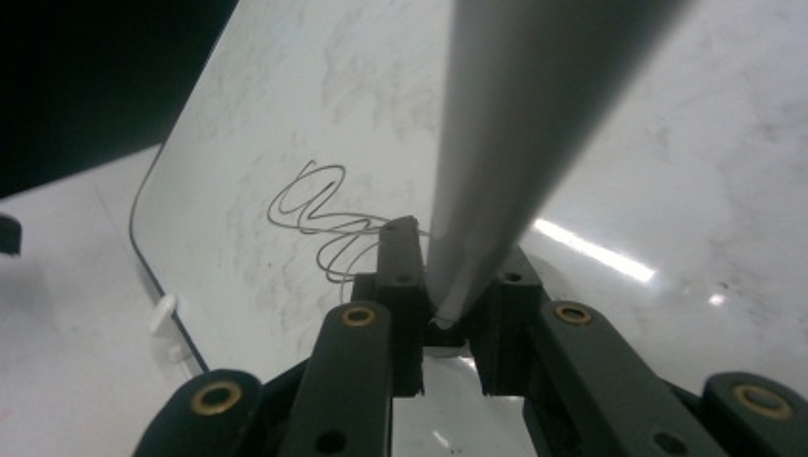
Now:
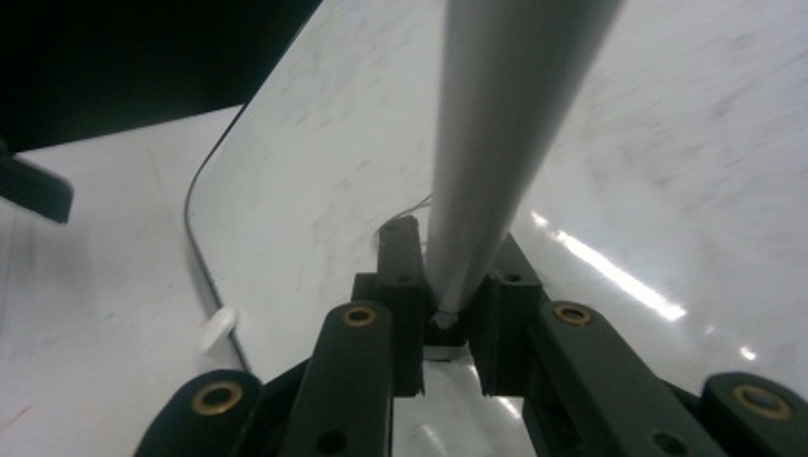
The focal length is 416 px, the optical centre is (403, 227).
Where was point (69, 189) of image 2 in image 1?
[19, 224]
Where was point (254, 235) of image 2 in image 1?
[185, 235]
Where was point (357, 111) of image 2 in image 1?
[252, 120]
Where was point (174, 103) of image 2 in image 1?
[115, 143]
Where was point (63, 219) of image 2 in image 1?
[15, 252]
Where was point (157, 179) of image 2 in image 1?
[105, 212]
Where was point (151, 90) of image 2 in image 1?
[90, 134]
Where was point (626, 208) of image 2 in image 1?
[417, 154]
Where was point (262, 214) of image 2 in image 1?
[189, 217]
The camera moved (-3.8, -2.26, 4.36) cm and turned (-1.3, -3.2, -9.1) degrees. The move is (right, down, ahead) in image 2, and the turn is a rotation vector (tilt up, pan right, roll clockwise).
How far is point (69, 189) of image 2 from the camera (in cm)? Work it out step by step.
Match in image 1: (19, 224)
Lens distortion: small
With the camera's turn undone = (19, 224) rotated by (1.3, 3.2, 9.1) degrees = (65, 159)
Disparity in y = 159 - 189 = -30 px
Pixels from centre = 159 - 227 = -68 px
Depth = (focal length * move down - pixels from centre * move ahead) / disparity = (416 * (-2.26) - (-68) * 4.36) / (-30) = (-940.16 - (-296.48)) / (-30) = -643.68 / (-30) = 21.5 cm
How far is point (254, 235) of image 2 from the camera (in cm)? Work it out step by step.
Match in image 1: (185, 235)
Lens distortion: small
With the camera's turn undone = (185, 235) rotated by (1.3, 3.2, 9.1) degrees = (216, 194)
Disparity in y = 194 - 235 = -41 px
Pixels from centre = 194 - 227 = -33 px
Depth = (focal length * move down - pixels from centre * move ahead) / disparity = (416 * (-2.26) - (-33) * 4.36) / (-41) = (-940.16 - (-143.88)) / (-41) = -796.28 / (-41) = 19.4 cm
